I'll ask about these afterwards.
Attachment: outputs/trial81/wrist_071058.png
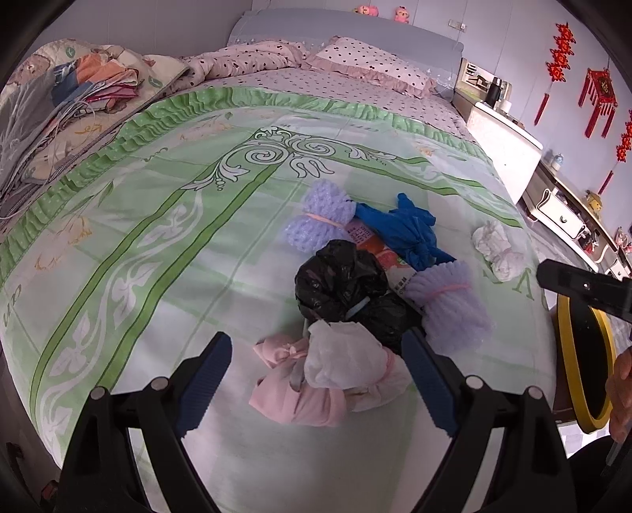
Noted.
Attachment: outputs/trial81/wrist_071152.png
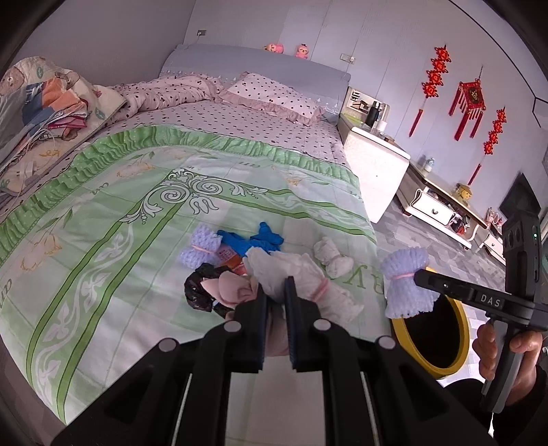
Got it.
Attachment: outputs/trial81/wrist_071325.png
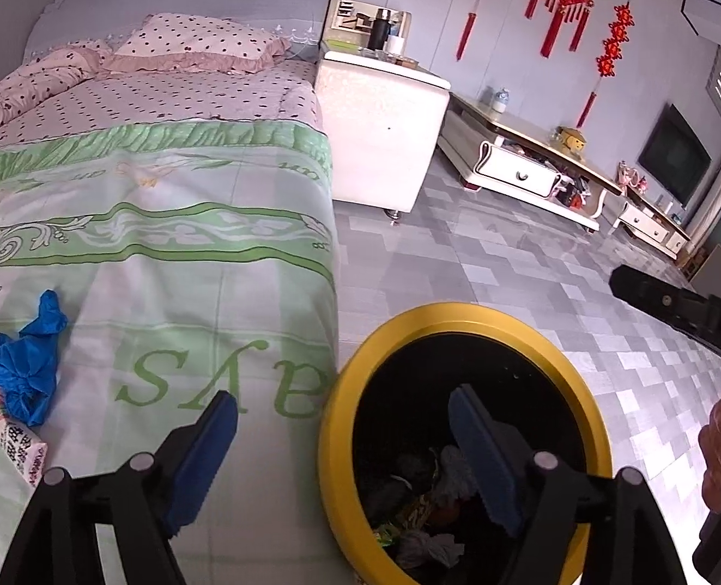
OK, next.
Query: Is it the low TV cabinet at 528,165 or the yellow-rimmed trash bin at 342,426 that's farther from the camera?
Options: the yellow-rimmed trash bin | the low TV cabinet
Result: the low TV cabinet
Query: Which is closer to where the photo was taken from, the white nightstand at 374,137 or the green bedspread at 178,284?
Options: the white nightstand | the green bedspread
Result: the green bedspread
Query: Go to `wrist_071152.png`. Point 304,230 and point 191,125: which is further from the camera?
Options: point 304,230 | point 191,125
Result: point 191,125
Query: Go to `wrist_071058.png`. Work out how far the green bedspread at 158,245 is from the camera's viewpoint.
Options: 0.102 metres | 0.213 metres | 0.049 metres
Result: 0.213 metres
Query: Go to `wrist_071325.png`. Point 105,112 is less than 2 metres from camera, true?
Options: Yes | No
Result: Yes
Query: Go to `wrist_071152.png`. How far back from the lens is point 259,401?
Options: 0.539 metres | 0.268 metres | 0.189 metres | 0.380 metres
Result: 0.189 metres
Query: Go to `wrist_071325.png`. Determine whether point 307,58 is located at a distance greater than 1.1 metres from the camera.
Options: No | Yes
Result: Yes
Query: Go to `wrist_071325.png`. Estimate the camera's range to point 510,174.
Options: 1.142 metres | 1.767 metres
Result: 1.767 metres
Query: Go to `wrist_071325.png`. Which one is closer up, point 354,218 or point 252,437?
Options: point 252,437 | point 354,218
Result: point 252,437
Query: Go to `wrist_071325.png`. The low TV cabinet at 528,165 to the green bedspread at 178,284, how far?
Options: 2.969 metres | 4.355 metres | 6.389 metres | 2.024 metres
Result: 2.024 metres
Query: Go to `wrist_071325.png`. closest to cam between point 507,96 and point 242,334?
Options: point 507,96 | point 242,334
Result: point 242,334
